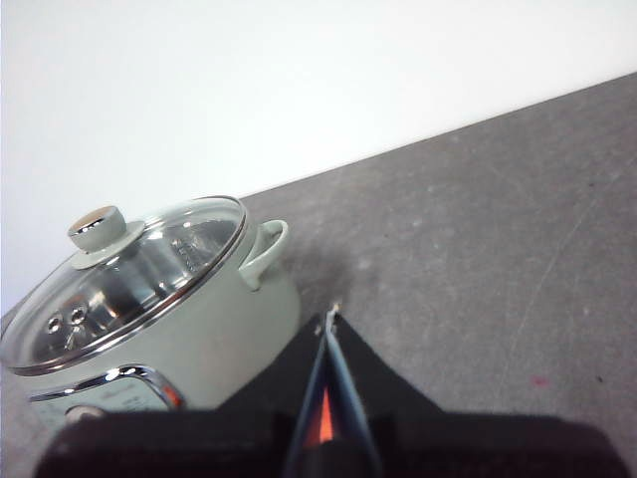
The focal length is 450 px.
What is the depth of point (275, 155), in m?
0.858
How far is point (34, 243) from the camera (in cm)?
108.0
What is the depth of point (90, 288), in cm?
39.7
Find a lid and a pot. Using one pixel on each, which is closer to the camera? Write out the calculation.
Lid: at (58, 318), depth ~ 39.2 cm
Pot: at (171, 306), depth ~ 32.4 cm
Depths: 32.4 < 39.2
Closer: pot
